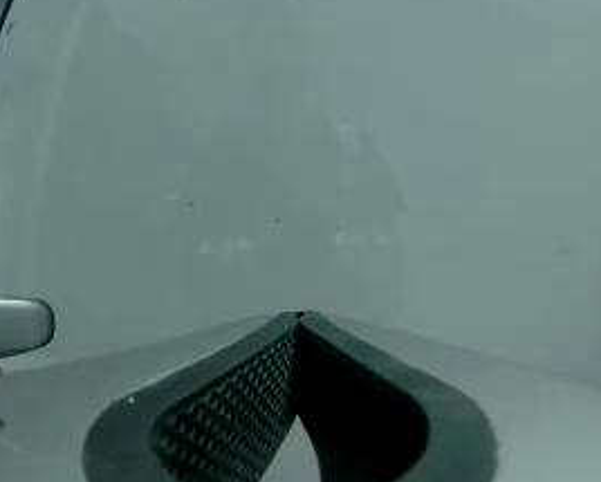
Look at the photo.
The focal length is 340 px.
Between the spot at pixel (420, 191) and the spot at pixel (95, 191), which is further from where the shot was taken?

the spot at pixel (95, 191)

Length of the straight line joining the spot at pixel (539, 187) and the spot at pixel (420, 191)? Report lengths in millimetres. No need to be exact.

88 millimetres

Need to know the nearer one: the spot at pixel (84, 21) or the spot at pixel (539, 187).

the spot at pixel (539, 187)

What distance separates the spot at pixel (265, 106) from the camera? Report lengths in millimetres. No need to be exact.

259 millimetres

